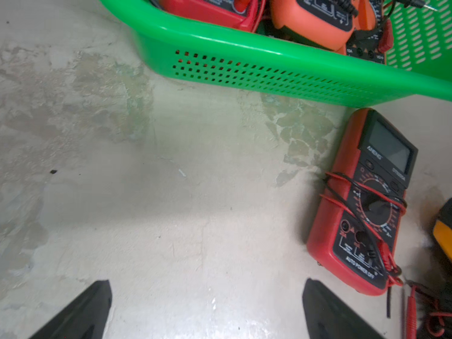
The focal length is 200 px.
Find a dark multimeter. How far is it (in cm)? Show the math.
Position in the image: (377, 155)
Endpoints: (342, 280), (391, 124)
Size in the image = sqrt((391 - 342)^2 + (280 - 124)^2) = 164 px
Actual size ≈ 18.3 cm
Distance from the camera = focal length * actual size / size in the image = 200 * 18.3 / 164 = 22.3 cm
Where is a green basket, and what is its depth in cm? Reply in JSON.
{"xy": [439, 55], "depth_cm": 22.1}
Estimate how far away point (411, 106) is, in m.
0.305
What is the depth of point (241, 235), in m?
0.202
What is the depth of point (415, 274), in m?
0.257
